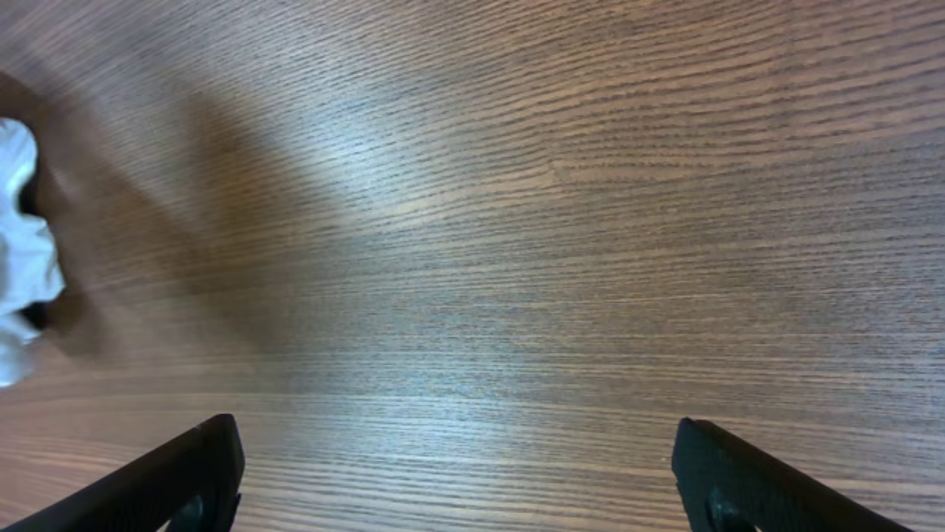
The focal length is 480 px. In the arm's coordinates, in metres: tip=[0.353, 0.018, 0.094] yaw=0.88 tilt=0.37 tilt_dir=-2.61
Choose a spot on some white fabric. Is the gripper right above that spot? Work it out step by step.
White fabric: pixel (31, 275)
Spot straight below the gripper: (561, 277)
Gap right in the picture ~ -0.354 m
Gap up in the picture ~ -0.042 m
Picture right, in the arm's axes = (cos(yaw), sin(yaw)) = (cos(0.88), sin(0.88)) = (0.637, 0.771)
Picture up, in the arm's axes = (-sin(yaw), cos(yaw)) = (-0.771, 0.637)
Move = gap right * picture right + gap up * picture up = -0.354 * (0.637, 0.771) + (-0.042) * (-0.771, 0.637) = (-0.193, -0.300) m
New position = tip + move = (0.353, 0.018) + (-0.193, -0.300) = (0.160, -0.282) m
Length of the move = sqrt((-0.193)**2 + (-0.300)**2) = 0.357 m
Lined up (within 0.02 m)? 0.357 >= 0.02, so no
